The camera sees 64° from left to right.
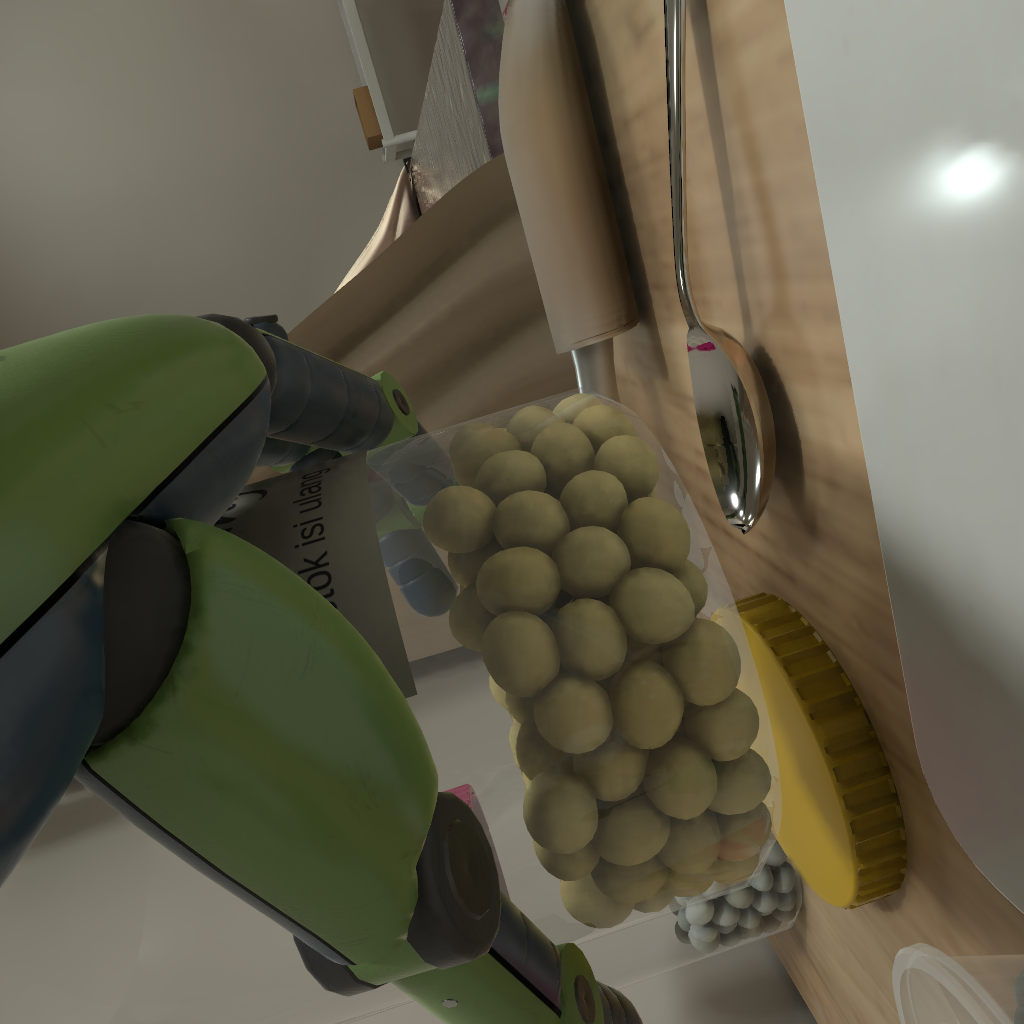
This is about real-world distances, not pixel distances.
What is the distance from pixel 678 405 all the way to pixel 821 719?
5.00 inches

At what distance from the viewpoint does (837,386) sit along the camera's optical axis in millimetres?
185

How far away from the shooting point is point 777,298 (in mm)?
200

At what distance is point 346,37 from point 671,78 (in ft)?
12.056

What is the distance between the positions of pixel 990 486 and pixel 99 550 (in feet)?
0.370

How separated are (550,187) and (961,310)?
0.620 ft

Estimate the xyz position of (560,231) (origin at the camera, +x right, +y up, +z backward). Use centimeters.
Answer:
(1.6, 9.5, -27.7)

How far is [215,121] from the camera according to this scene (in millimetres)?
3319

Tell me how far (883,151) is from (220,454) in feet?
0.327

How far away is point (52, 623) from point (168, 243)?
3799 millimetres

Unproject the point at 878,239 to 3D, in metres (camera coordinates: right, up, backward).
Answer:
(0.055, 0.041, -0.123)

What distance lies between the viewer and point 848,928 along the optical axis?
0.295 m

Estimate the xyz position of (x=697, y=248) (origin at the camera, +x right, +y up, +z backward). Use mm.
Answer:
(54, 77, -240)

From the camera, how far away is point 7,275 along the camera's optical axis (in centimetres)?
335.3

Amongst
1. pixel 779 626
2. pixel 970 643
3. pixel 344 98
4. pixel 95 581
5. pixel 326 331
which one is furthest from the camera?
pixel 344 98

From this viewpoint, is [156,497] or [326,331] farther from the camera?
[326,331]

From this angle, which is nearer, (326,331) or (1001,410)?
(1001,410)

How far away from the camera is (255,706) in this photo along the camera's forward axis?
7.9 cm

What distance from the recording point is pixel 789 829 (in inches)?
10.72

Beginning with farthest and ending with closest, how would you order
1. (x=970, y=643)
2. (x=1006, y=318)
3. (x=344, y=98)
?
(x=344, y=98) > (x=970, y=643) > (x=1006, y=318)

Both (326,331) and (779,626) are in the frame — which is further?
(326,331)

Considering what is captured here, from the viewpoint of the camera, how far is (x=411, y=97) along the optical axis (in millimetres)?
3404

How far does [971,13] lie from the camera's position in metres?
0.093
